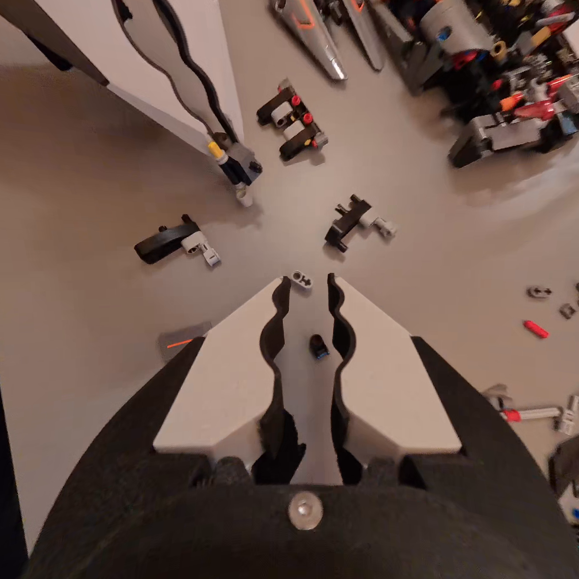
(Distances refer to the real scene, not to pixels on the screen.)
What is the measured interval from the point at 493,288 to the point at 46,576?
0.233m

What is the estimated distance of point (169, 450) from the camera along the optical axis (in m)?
0.062

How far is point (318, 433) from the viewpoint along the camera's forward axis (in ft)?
0.563

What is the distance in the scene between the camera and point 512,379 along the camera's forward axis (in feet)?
0.579

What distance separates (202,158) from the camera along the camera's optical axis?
0.218 metres

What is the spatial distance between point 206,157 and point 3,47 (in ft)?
0.563

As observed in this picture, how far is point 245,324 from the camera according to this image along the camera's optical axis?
99 mm

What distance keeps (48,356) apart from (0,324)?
0.119 ft

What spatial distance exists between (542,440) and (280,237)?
21.1 cm

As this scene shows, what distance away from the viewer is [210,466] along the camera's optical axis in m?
0.062

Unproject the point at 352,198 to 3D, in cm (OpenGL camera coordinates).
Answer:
(4.4, 6.1, -20.2)

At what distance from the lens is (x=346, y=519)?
0.149 ft

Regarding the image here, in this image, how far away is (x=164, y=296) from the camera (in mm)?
194

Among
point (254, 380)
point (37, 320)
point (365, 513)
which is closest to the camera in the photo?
point (365, 513)

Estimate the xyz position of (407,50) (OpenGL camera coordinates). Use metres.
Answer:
(0.089, 0.178, -0.225)

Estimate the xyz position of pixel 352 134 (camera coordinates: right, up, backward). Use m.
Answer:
(0.047, 0.114, -0.222)

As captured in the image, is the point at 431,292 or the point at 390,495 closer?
the point at 390,495

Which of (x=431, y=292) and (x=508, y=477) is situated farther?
(x=431, y=292)

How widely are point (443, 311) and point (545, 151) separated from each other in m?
0.133

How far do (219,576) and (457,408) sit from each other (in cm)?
5.9

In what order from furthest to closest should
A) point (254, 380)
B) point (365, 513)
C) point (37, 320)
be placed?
point (37, 320) → point (254, 380) → point (365, 513)

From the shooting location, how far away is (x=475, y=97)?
202mm
